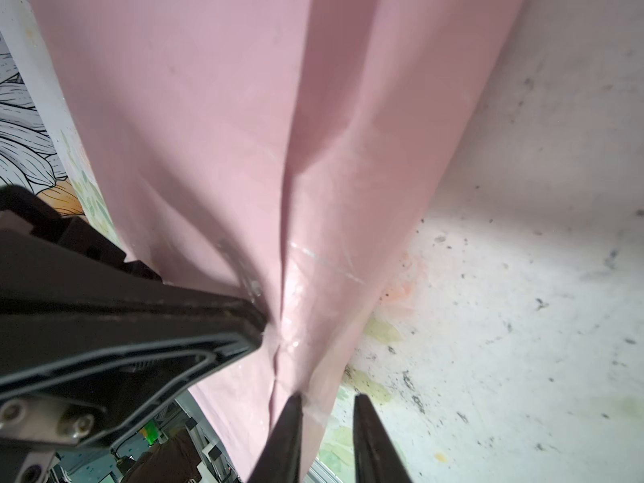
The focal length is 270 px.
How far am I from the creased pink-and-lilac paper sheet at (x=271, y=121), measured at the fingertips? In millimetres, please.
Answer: 87mm from the fingertips.
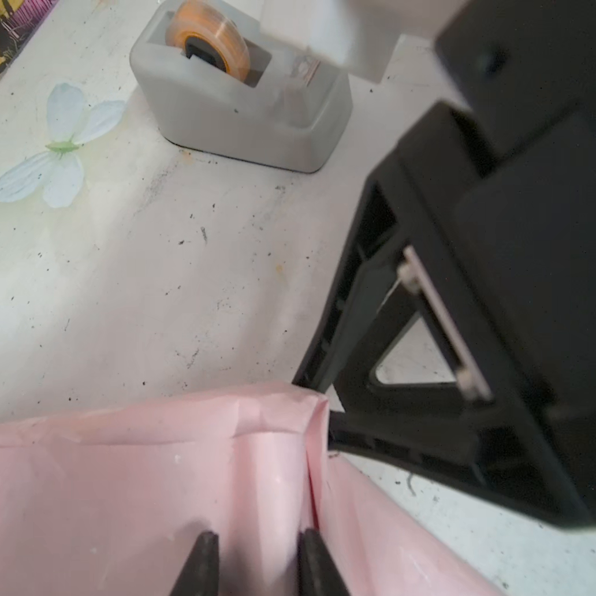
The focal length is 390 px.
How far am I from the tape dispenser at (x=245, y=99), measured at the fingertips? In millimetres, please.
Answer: 197mm from the fingertips.
